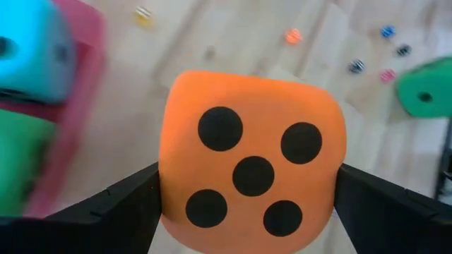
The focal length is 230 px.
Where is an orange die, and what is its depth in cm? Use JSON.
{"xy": [251, 155], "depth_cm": 9.0}
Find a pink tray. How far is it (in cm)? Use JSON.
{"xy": [49, 113], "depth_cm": 21.8}
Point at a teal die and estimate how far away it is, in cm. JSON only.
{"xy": [38, 61], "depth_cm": 16.8}
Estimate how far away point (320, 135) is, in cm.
9.1
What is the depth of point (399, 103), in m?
0.396
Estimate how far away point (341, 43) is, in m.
0.368
